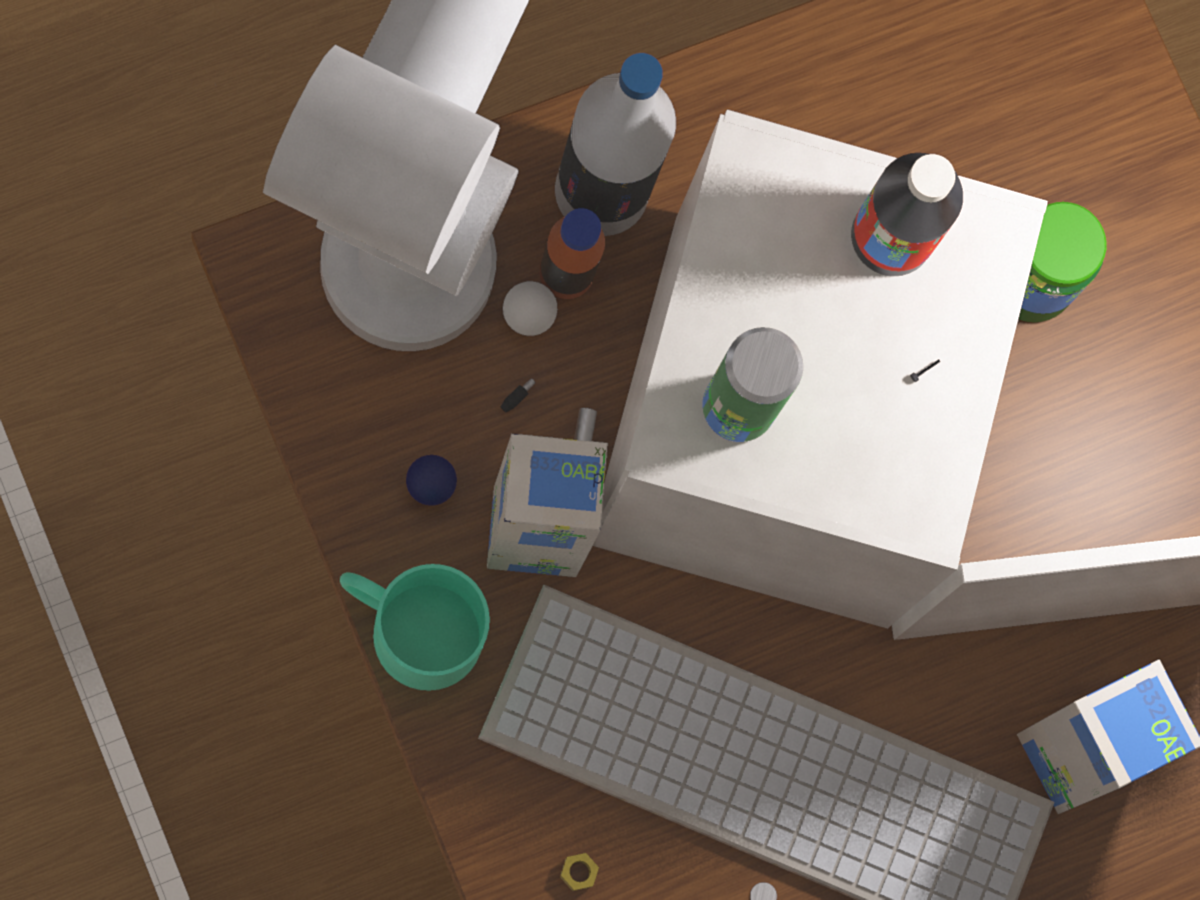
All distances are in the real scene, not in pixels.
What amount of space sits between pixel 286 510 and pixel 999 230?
1203 millimetres

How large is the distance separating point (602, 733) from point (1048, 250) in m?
0.509

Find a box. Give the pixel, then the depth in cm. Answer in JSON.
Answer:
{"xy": [1110, 738], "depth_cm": 243.2}

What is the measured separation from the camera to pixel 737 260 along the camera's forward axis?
239.5 centimetres

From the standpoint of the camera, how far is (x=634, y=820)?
2582mm

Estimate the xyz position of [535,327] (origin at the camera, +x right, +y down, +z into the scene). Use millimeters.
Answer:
(-51, -96, 2622)

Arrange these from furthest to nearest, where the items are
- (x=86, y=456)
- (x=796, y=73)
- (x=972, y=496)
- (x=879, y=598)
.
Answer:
(x=86, y=456) → (x=796, y=73) → (x=879, y=598) → (x=972, y=496)

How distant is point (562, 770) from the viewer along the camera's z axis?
8.436 ft

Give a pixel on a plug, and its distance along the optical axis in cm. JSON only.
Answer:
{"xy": [516, 396], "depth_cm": 263.1}

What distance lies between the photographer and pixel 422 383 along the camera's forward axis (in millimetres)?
2637

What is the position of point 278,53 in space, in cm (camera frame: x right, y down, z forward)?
(-34.0, -42.0, 352.9)

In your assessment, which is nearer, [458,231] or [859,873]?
[458,231]

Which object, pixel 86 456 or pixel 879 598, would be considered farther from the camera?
pixel 86 456

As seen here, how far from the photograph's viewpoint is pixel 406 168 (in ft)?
6.734

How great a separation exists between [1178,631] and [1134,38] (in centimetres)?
49.5

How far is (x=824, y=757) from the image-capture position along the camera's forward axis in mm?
2589

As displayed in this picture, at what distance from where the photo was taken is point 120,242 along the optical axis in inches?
136.64

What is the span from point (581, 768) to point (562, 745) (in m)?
0.023

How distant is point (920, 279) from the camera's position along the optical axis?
2405 millimetres
